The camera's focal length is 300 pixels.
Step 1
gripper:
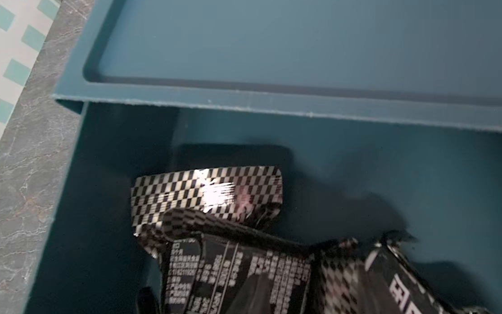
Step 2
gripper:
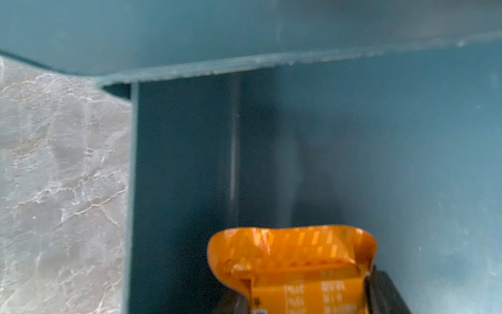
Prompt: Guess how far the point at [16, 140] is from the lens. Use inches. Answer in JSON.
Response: {"result_in": 7.3}

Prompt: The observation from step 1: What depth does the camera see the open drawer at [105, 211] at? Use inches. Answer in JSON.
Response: {"result_in": 5.5}

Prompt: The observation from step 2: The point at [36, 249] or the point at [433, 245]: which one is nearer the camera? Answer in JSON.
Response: {"result": "point at [433, 245]"}

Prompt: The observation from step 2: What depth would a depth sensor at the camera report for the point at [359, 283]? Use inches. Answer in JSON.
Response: {"result_in": 3.4}

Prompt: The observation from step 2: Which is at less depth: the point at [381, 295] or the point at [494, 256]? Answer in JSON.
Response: {"result": "point at [381, 295]"}

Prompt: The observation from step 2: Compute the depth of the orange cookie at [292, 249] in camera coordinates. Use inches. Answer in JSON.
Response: {"result_in": 3.7}

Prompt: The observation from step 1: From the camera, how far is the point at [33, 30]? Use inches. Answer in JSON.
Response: {"result_in": 21.3}

